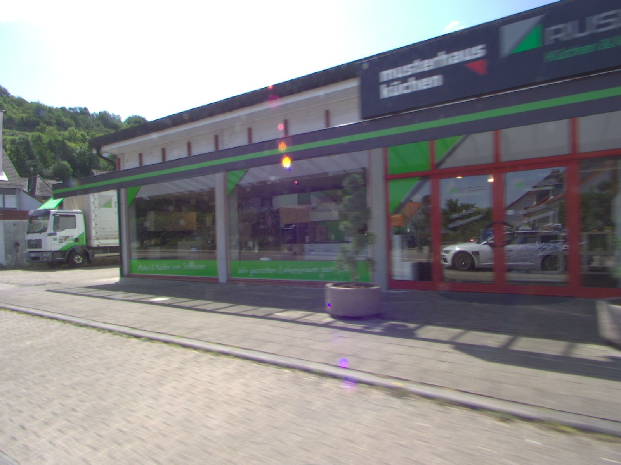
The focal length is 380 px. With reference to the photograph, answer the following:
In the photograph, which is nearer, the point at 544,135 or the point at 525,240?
the point at 544,135

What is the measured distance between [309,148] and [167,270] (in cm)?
729

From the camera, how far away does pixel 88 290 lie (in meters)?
9.10

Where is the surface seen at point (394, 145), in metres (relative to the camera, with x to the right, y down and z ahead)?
(1.23, -1.22, 5.58)

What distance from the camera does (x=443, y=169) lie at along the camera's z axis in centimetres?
723

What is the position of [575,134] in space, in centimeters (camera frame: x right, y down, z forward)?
(426, -151, 617)

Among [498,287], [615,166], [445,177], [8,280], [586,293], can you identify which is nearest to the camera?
[586,293]

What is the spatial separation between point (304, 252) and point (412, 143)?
6371 millimetres

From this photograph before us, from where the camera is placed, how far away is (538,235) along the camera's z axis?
394 inches

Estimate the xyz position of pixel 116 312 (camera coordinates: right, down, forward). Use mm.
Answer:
(-3276, 1308, 6386)

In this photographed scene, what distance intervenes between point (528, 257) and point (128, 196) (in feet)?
40.3

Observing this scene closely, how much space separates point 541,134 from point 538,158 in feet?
1.21

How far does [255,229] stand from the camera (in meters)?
13.8

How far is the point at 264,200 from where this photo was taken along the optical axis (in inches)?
548

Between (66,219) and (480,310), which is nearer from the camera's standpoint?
(480,310)

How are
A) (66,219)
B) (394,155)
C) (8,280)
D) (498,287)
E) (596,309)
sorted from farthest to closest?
(66,219)
(8,280)
(394,155)
(498,287)
(596,309)

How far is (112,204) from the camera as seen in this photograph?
60.1 ft

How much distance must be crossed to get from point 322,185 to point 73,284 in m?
7.44

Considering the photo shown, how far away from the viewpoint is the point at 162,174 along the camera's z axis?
841 centimetres

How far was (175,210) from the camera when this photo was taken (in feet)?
46.2

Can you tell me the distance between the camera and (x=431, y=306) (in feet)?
19.9

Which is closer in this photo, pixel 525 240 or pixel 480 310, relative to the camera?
pixel 480 310

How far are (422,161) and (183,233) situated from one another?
9862 mm
